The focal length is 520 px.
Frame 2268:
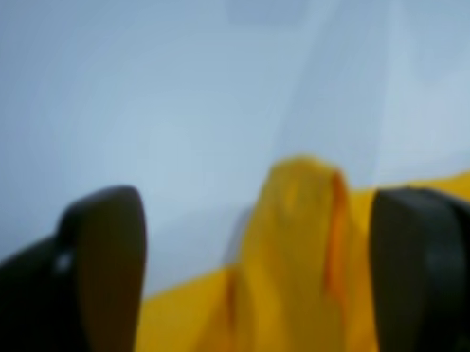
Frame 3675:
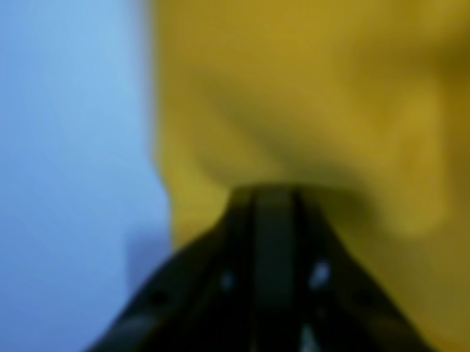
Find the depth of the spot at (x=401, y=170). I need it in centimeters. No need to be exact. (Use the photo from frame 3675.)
12
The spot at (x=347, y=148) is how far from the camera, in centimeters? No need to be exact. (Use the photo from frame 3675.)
12
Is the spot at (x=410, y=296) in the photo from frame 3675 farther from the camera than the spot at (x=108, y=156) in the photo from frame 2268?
Nope
